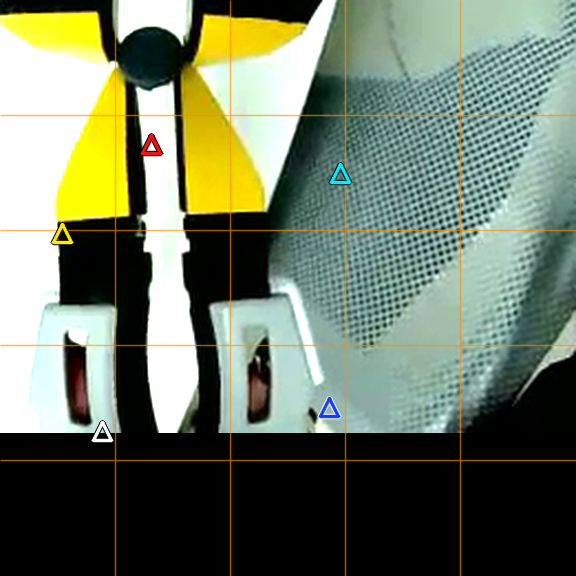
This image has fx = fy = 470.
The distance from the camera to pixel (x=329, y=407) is 23.5 cm.
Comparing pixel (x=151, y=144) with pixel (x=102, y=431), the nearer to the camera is pixel (x=102, y=431).
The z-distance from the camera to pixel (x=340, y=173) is 28.4 cm.
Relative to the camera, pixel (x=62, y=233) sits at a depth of 11.2 cm.
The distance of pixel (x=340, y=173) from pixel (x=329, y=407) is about 13.5 cm.
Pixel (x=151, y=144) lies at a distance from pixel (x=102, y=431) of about 17.0 cm.
